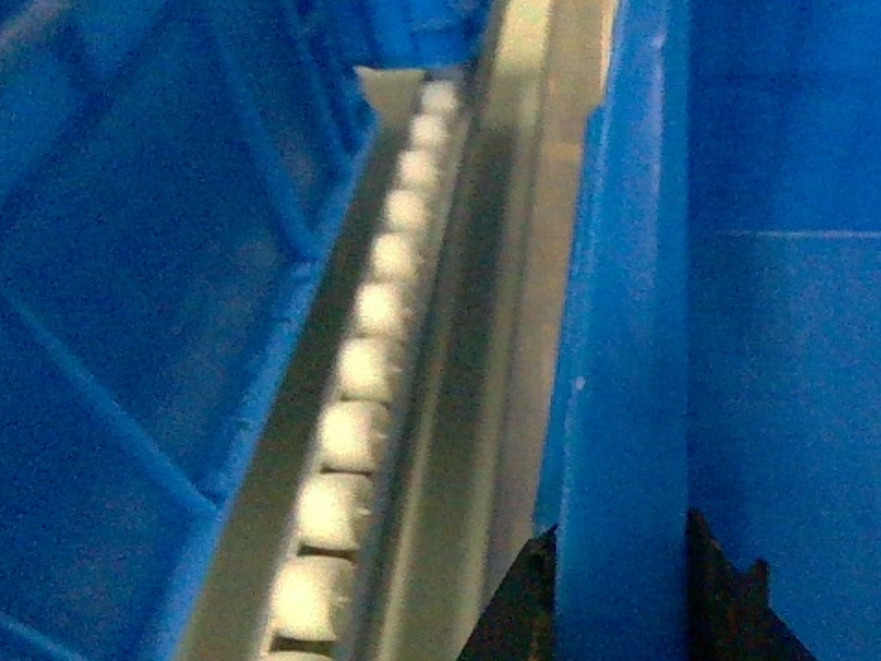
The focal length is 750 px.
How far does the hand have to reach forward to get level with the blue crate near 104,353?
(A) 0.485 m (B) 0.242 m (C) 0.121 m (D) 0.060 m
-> C
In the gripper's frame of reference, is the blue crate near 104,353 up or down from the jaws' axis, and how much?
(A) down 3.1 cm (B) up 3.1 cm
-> A
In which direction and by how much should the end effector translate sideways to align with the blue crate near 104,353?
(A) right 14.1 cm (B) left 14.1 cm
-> B
